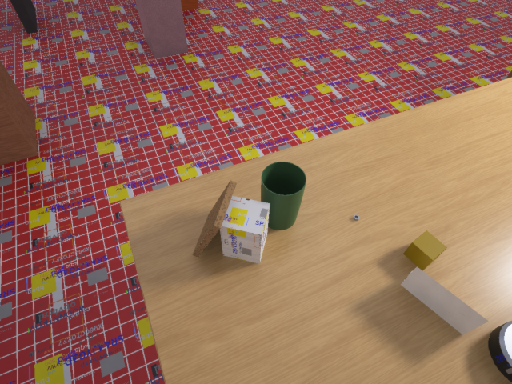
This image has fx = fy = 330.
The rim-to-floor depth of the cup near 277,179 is 0.104 meters.
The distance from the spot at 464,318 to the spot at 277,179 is 0.343 meters.
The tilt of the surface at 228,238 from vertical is 0 degrees.
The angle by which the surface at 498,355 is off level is 90 degrees.
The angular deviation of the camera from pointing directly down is 38 degrees.
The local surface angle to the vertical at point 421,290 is 0 degrees.
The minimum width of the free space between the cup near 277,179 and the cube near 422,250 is 0.188 meters.
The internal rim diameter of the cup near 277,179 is 0.069 meters.
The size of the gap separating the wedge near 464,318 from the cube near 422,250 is 0.015 meters.
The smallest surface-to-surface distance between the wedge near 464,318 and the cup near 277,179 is 0.195 meters.
